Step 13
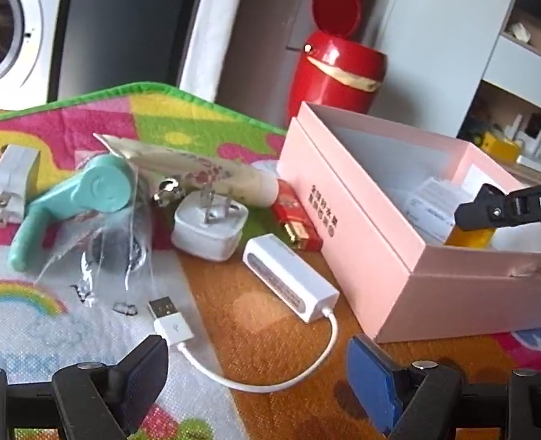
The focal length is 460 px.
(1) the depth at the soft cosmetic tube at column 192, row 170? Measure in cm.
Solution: 27.5 cm
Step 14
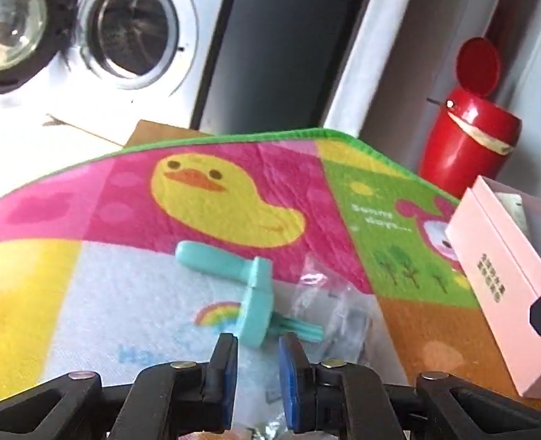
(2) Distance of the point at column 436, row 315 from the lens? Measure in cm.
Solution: 31.8 cm
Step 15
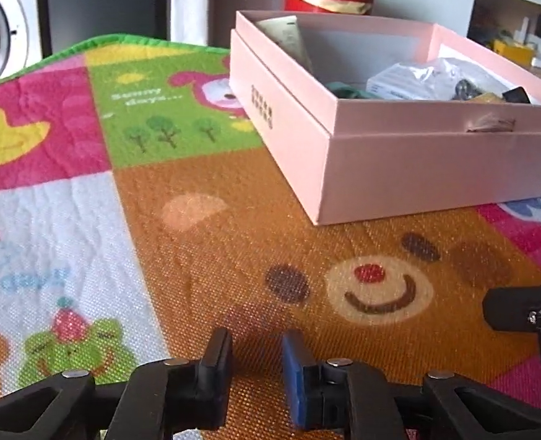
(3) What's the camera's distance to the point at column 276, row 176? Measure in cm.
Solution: 27.8 cm
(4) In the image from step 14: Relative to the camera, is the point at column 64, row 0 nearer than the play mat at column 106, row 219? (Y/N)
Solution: N
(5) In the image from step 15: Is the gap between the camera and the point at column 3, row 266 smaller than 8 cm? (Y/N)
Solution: N
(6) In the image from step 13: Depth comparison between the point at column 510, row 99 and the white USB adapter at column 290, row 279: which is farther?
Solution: the point at column 510, row 99
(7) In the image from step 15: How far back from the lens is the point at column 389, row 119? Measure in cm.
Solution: 21.6 cm
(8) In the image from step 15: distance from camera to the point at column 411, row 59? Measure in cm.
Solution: 41.8 cm
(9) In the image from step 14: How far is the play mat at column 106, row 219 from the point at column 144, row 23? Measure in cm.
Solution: 129.0 cm
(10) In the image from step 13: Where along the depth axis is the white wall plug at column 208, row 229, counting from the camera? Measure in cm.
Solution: 26.7 cm
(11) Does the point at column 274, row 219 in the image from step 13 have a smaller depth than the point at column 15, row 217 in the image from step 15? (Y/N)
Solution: N
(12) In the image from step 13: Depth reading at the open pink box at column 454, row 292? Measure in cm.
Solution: 24.8 cm
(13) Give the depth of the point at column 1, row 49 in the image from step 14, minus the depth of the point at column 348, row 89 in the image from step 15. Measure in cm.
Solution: 92.3 cm
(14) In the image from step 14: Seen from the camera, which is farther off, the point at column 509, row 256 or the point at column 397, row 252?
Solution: the point at column 397, row 252
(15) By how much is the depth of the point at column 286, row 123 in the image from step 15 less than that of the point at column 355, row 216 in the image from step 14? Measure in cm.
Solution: 14.6 cm
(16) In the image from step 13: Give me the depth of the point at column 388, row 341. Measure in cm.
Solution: 25.7 cm
